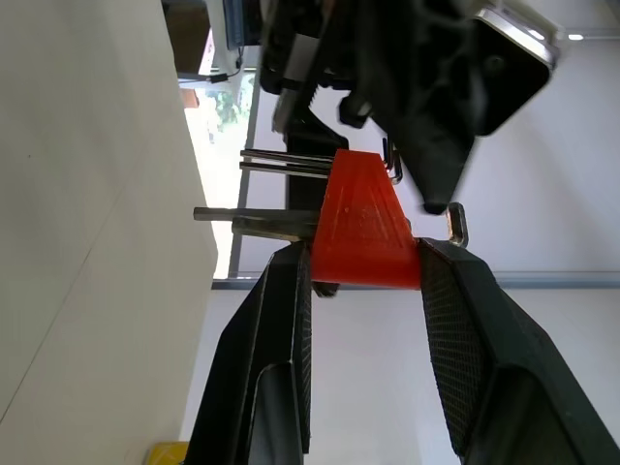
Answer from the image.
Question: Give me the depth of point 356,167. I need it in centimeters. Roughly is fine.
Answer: 12 cm

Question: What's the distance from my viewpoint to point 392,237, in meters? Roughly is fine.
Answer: 0.10 m

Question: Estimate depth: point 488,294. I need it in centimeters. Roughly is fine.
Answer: 7 cm

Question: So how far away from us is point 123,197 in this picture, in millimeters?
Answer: 418 mm

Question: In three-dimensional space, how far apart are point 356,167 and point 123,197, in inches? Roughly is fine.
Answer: 15 in

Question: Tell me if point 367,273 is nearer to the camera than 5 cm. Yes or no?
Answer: no

